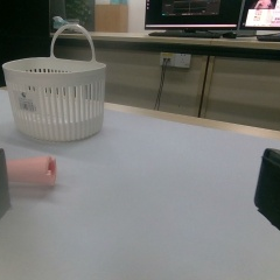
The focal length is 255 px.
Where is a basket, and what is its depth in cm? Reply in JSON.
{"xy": [55, 98], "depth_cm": 33.2}
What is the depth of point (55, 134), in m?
0.358
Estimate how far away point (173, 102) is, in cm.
154.3
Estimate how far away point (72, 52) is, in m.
1.644
